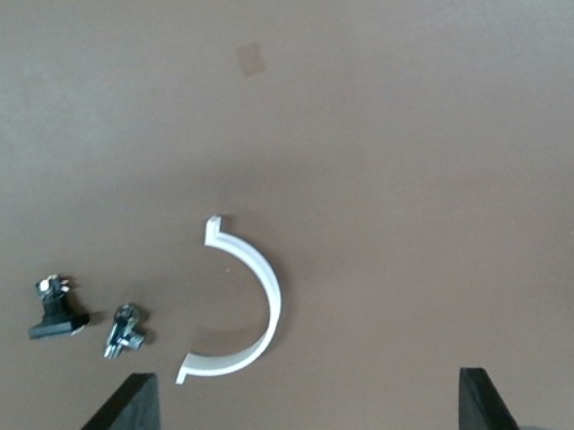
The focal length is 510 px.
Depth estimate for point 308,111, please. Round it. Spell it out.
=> twenty inches
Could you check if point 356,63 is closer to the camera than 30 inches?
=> yes
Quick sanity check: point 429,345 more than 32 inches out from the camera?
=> no
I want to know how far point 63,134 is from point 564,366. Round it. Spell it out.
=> twenty-three inches
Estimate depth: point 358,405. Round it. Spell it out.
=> twenty-three inches
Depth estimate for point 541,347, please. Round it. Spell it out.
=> twenty-one inches
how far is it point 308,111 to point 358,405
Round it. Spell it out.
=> thirteen inches
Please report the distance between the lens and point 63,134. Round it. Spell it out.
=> twenty-one inches
